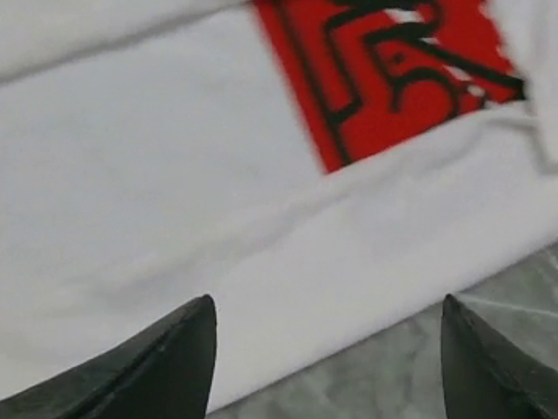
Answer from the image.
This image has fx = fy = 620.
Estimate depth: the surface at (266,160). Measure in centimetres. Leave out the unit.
31.8
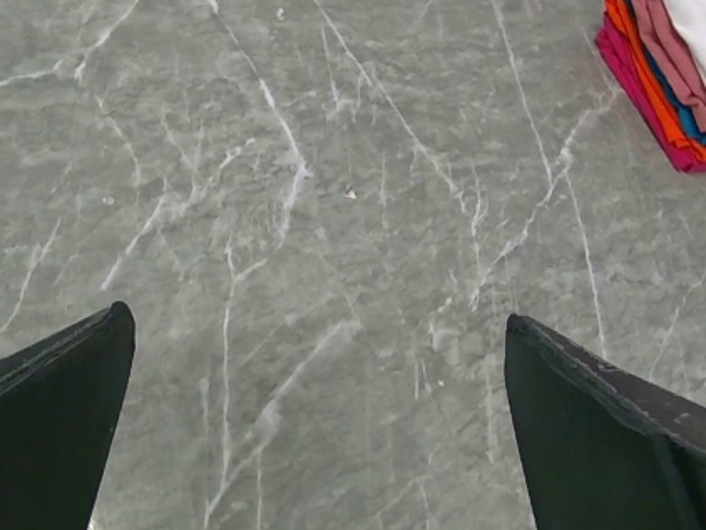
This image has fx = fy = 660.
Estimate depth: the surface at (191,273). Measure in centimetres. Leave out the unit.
43.1
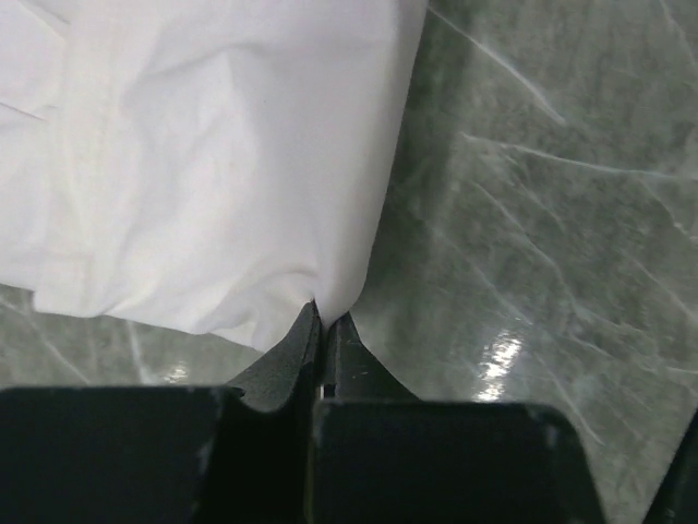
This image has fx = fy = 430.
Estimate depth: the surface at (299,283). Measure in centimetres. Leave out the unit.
20.5
